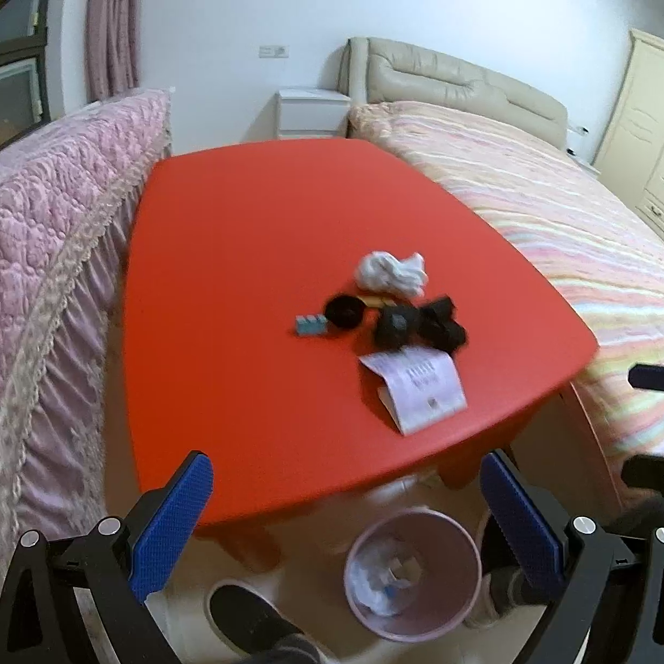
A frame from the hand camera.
<question>If this photo were rotated 180 degrees, which would then sit nearer the top edge, the crumpled white tissue or the pale pink paper packet near (419, 389)?</question>
<answer>the pale pink paper packet</answer>
<question>With a gradient filter shading the lower part of the frame, which of the crumpled white tissue or the pale pink paper packet near (419, 389) receives heavier shading?</question>
<answer>the pale pink paper packet</answer>
